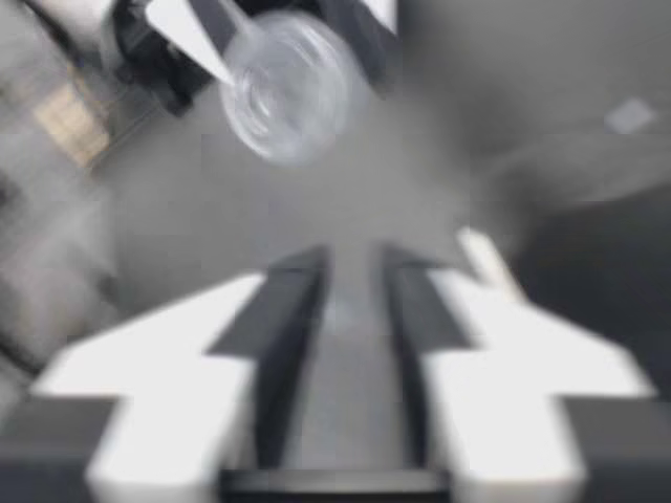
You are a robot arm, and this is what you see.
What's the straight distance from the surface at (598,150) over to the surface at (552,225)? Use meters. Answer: 0.051 meters
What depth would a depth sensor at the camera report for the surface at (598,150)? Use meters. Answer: 0.375 meters
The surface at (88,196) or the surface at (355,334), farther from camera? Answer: the surface at (88,196)
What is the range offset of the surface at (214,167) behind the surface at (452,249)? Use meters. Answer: 0.206 meters
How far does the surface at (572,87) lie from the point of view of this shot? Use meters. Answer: 0.406 meters
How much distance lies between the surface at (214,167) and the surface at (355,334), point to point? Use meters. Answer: 0.260 meters
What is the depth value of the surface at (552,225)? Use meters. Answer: 0.370 meters
